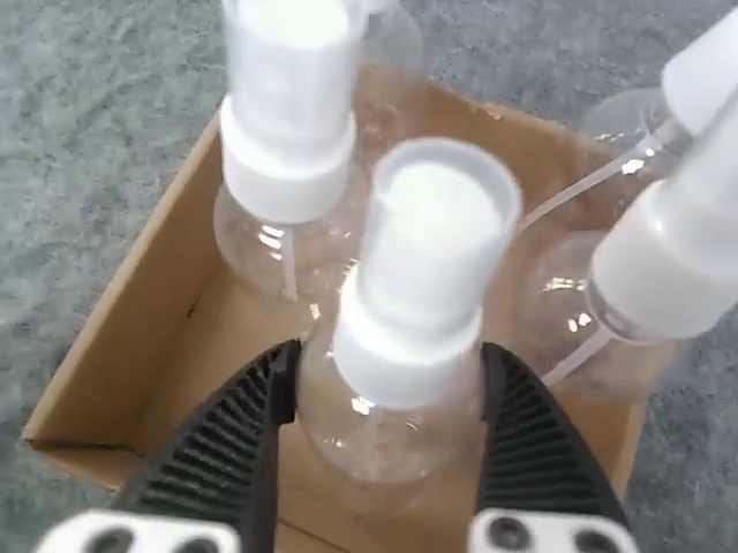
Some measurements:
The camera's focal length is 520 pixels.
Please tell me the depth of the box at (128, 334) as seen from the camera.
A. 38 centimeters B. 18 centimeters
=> B
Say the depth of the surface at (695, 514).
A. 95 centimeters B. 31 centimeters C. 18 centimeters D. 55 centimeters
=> C
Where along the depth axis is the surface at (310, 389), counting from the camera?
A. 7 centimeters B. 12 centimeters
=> B
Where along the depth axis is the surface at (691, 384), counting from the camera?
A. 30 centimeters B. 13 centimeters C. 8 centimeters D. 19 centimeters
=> D
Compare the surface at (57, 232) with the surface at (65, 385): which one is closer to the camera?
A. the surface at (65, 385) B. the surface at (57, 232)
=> A
